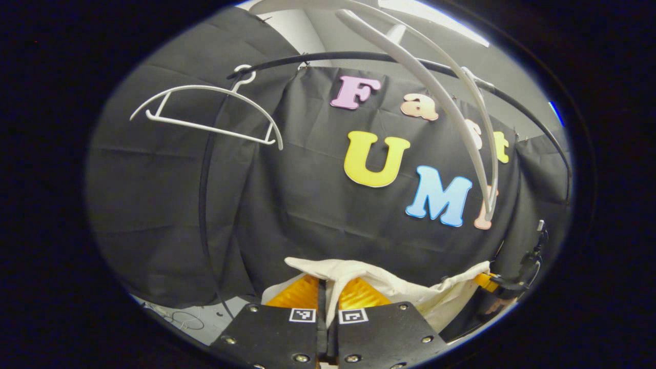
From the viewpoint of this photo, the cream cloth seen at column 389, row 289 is 12.7 centimetres away.
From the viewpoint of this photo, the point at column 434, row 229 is 59.1 centimetres away.
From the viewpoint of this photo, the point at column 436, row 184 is 61.0 centimetres away.
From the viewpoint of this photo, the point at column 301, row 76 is 80.2 centimetres away.
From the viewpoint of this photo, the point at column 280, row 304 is 7.7 centimetres away.
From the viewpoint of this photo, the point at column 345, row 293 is 9.2 centimetres away.
